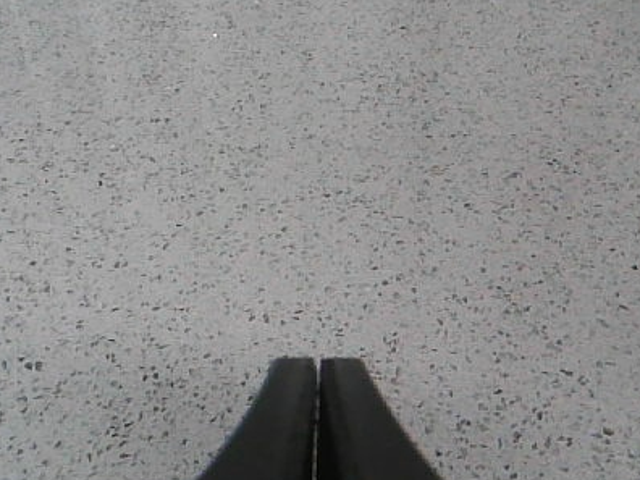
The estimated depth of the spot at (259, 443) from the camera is 9.0cm.
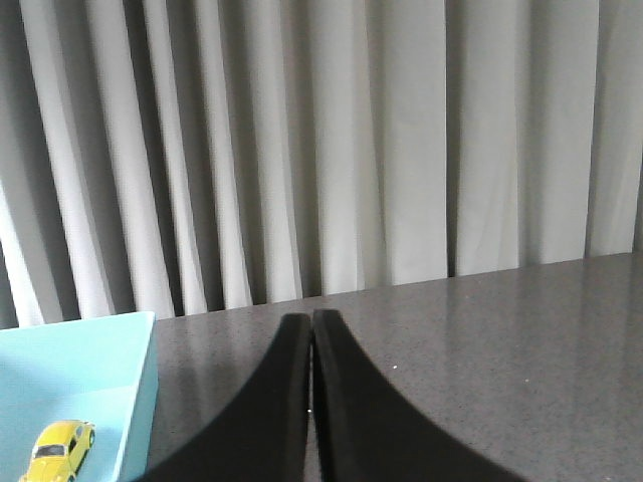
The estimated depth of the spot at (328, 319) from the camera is 10.7cm.
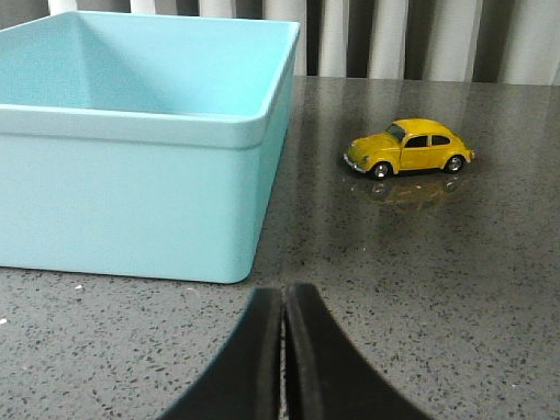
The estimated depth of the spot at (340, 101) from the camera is 65.7cm.
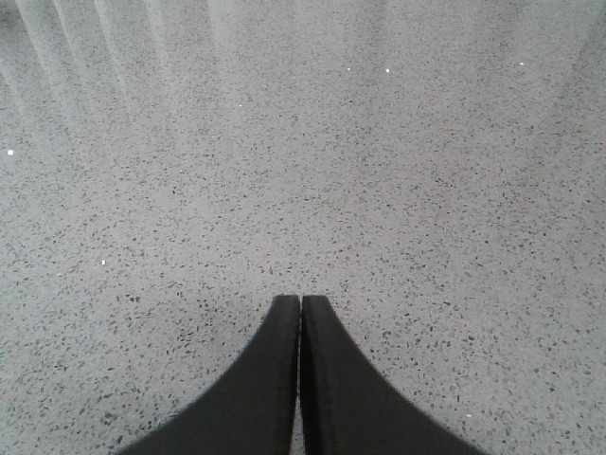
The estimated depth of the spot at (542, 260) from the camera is 29.6cm.
